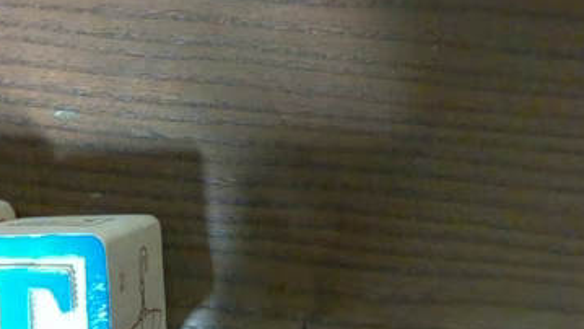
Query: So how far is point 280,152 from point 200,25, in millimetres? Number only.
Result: 30
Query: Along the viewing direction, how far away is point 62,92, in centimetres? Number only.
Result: 10.7
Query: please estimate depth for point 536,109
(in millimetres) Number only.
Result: 104
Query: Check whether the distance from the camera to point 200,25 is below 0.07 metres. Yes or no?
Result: no
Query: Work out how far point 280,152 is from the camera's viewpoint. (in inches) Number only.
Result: 4.2
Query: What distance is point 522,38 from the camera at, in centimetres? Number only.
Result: 10.4
